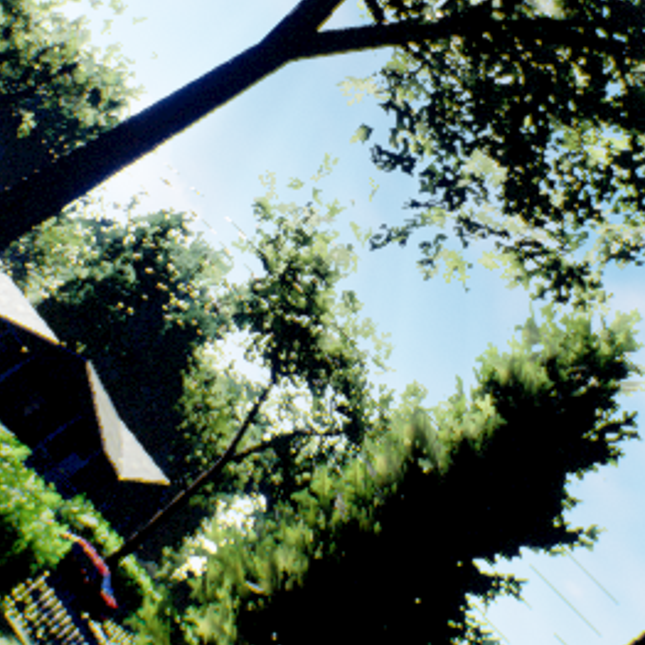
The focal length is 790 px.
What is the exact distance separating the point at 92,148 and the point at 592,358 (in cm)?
1601

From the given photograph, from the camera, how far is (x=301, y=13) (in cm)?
1092

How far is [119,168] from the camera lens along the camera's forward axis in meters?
9.69

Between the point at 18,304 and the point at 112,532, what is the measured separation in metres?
25.3

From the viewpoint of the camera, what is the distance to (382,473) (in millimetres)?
19583

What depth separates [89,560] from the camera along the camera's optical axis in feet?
106

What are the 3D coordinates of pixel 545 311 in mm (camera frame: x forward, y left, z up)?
(18032, -5175, 358)

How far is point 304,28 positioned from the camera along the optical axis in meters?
10.8

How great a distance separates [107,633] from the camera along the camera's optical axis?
35.2 m

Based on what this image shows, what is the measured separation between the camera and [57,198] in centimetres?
929

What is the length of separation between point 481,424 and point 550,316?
325 cm

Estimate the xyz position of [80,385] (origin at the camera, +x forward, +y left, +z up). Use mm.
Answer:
(48307, 14082, -3261)

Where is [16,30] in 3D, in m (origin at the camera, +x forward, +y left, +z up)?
(56.75, 22.51, 21.79)

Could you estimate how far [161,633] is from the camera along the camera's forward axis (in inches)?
723

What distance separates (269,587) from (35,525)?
5.31m

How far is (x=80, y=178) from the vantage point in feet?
30.7

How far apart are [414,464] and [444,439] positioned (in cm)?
120
